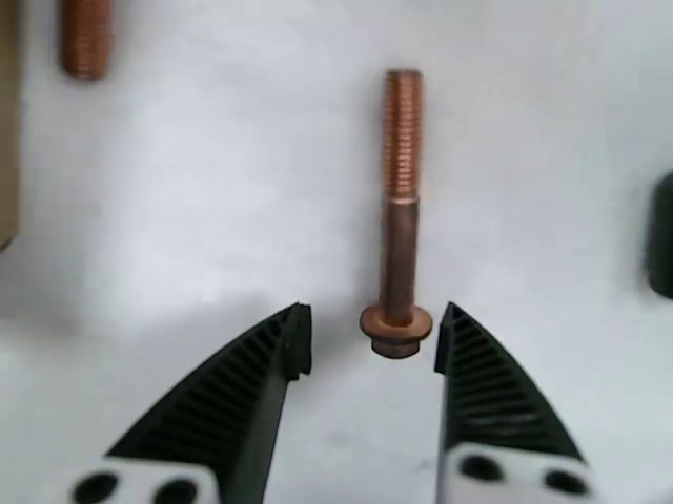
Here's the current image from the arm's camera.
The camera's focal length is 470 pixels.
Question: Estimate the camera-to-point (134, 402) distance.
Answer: 15.6 cm

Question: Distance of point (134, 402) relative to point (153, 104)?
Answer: 9.7 cm

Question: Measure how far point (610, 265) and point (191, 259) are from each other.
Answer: 13.0 cm

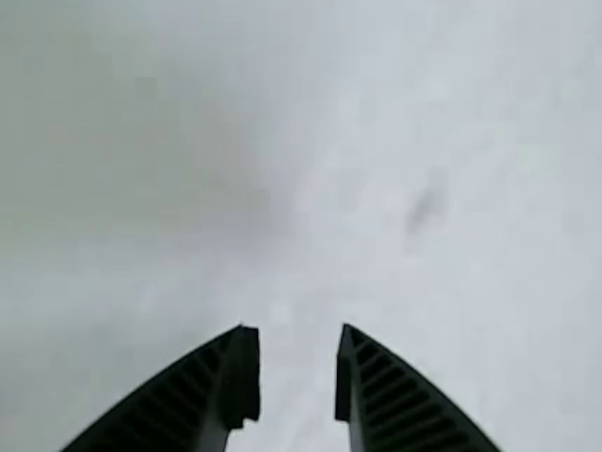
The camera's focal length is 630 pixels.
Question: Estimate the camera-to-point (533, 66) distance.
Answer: 16.1 cm

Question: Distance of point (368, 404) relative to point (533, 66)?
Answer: 10.0 cm

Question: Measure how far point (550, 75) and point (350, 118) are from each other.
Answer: 5.1 cm

